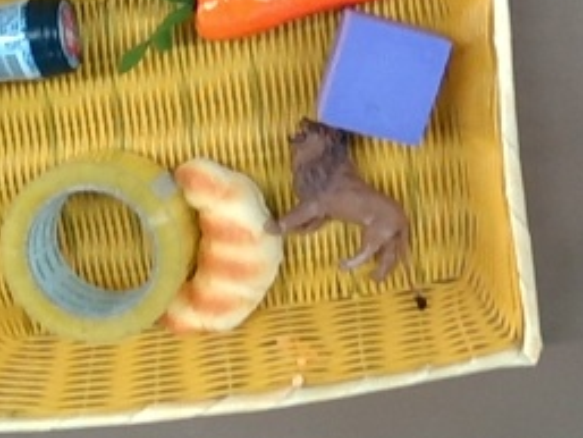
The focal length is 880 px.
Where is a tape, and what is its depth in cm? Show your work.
Location: (69, 305)
Opposite edges: (12, 292), (187, 204)
Span in the image = sqrt((187 - 12)^2 + (292 - 204)^2) = 196 px
True span ≈ 11.7 cm
Depth = focal length * true span / span in the image = 880 * 11.7 / 196 = 52.5 cm
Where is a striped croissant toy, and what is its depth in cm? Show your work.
Location: (241, 257)
Opposite edges: (216, 329), (233, 171)
Span in the image = sqrt((233 - 216)^2 + (329 - 171)^2) = 159 px
True span ≈ 10.1 cm
Depth = focal length * true span / span in the image = 880 * 10.1 / 159 = 55.9 cm
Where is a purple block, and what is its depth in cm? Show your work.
Location: (386, 66)
Opposite edges: (365, 134), (399, 25)
Span in the image = sqrt((399 - 365)^2 + (134 - 25)^2) = 114 px
True span ≈ 6.3 cm
Depth = focal length * true span / span in the image = 880 * 6.3 / 114 = 48.6 cm
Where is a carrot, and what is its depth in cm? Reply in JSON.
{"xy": [237, 3], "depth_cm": 50.5}
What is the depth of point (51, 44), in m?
0.502
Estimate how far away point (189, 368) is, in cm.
56.0
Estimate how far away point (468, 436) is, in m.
0.604
